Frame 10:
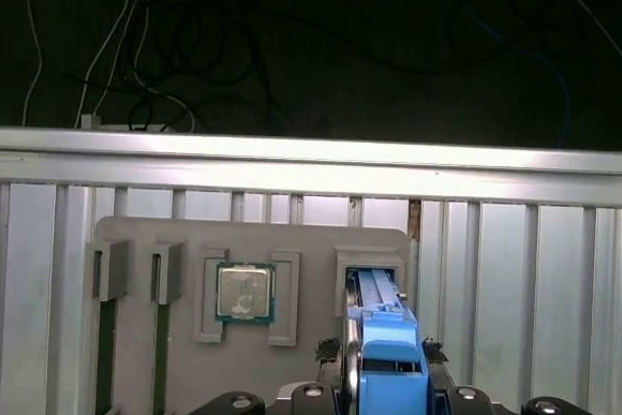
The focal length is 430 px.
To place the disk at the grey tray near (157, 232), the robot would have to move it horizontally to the left in the image.
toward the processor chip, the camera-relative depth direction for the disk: farther
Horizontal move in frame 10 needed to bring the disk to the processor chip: left.
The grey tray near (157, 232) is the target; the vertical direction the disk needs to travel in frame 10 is up.
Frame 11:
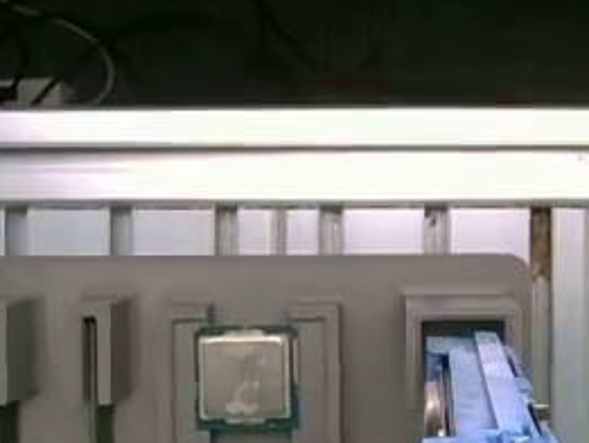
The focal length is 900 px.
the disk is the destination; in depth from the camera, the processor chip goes closer
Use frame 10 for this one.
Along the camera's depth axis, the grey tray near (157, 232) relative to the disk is farther.
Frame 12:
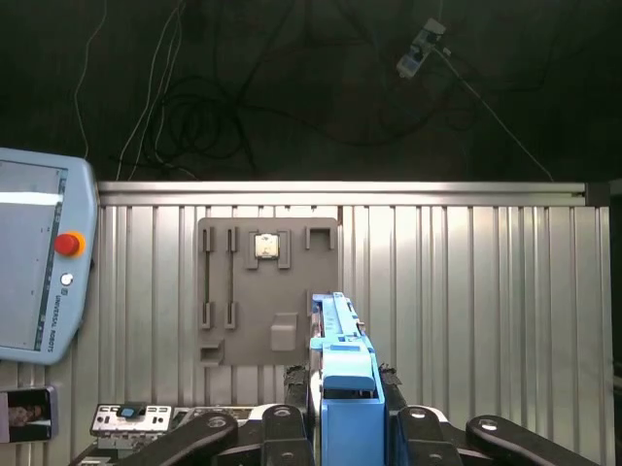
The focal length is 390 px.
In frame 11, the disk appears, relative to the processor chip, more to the right.
